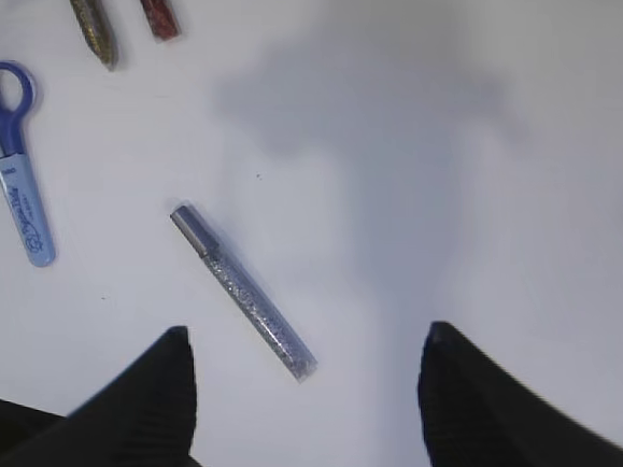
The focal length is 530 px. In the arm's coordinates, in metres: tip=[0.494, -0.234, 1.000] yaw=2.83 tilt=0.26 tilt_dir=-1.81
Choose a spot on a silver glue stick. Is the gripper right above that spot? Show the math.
Silver glue stick: pixel (244, 293)
Spot straight below the gripper: (304, 215)
Error right in the image ≈ -0.037 m
Error up in the image ≈ -0.045 m
Image right, in the arm's axes = (cos(yaw), sin(yaw)) = (cos(2.83), sin(2.83)) = (-0.952, 0.307)
Image up, in the arm's axes = (-sin(yaw), cos(yaw)) = (-0.307, -0.952)
Move = error right × image right + error up × image up = -0.037 × (-0.952, 0.307) + (-0.045) × (-0.307, -0.952) = (0.049, 0.031) m
Goal = tip + move = (0.494, -0.234) + (0.049, 0.031) = (0.543, -0.203) m
Length of the move = √(0.049² + 0.031²) = 0.058 m
Lined up (within 0.02 m)? 0.058 ≥ 0.02, so no
